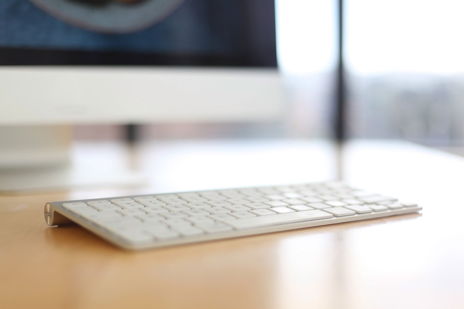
Check the length of the keyboard at [220, 212]. Use centimetres. Reply in plain English.
The length of the keyboard at [220, 212] is about 29.4 cm.
distance camera the keyboard at [220, 212]
Use centimetres. Reply in plain English.
The distance between the lens and the keyboard at [220, 212] is 50.1 cm.
